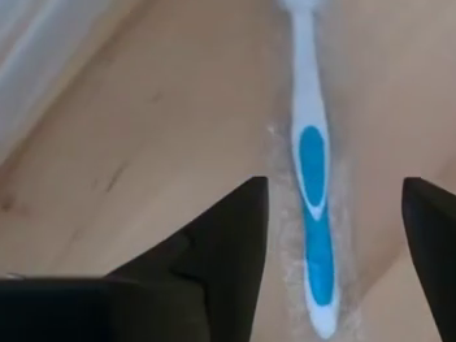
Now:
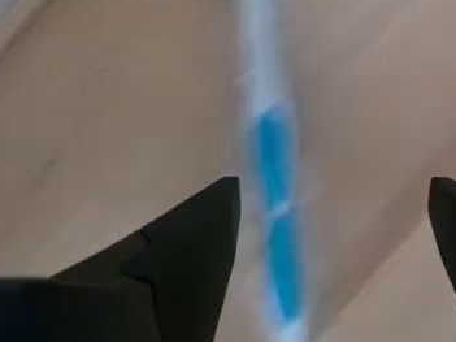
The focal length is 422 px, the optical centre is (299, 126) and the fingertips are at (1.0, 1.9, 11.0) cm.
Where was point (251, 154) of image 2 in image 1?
[292, 160]
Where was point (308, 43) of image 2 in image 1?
[350, 58]
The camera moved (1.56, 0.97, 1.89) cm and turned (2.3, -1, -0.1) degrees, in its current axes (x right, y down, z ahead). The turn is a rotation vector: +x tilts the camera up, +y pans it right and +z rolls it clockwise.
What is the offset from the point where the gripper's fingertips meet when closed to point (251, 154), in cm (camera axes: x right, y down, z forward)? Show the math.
Same point in image 1: (292, 160)
Lens distortion: small
Corrected for the turn = (292, 160) rotated by (-2.3, 1, 0.1) degrees = (299, 177)
Disparity in x = 299 - 251 = 48 px
Pixels from centre = 299 - 299 = 0 px
Depth = (focal length × move right - pixels from centre × move ahead) / disparity = (422 × 1.56 - 0 × 1.89) / 48 = (658.32 - 0) / 48 = 658.32 / 48 = 13.7 cm
Right of the camera = (x - centre x) × depth / focal length = (251 - 299) × 13.7 / 422 = -1.6 cm
Down from the camera = (y - centre y) × depth / focal length = (154 - 126) × 13.7 / 422 = 0.9 cm
Offset = (right, down, depth) - fingertips = (-1.6, 0.9, 13.7) - (1.0, 1.9, 11.0) = (-2.6, -1.0, 2.7) cm
Between the fingers? no
